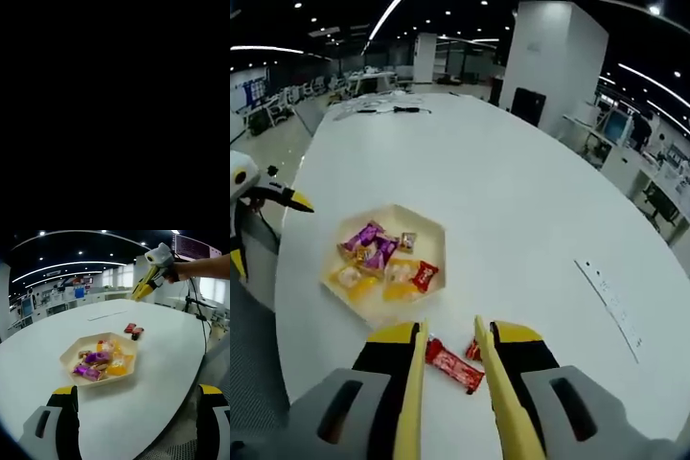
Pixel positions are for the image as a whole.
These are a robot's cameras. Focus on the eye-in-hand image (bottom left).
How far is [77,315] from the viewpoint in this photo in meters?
0.725

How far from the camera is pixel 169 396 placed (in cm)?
16.4

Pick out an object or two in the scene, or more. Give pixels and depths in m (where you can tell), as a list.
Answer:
- thin pale strip (107, 315): 0.645 m
- white worktop (38, 340)

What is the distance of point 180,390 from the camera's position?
0.168 metres

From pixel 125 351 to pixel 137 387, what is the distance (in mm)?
123

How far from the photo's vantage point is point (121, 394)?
188mm

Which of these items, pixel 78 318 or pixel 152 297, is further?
pixel 152 297

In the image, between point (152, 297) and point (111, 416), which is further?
point (152, 297)

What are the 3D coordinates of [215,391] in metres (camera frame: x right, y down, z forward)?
(0.097, 0.049, 0.054)

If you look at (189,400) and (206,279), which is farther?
(206,279)

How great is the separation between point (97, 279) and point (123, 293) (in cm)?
388.1

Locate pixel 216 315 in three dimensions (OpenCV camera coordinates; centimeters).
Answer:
(358.5, -108.7, 212.9)

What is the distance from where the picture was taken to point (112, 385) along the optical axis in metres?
0.209

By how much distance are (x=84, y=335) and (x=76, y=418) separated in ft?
1.240

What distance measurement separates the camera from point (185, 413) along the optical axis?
0.123 m

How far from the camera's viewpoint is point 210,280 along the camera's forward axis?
200.4cm

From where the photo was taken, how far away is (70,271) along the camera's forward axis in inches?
179.46

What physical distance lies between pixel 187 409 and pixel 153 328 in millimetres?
377
